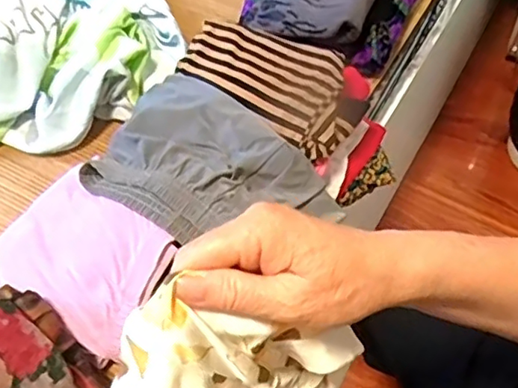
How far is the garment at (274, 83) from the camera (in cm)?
74.1
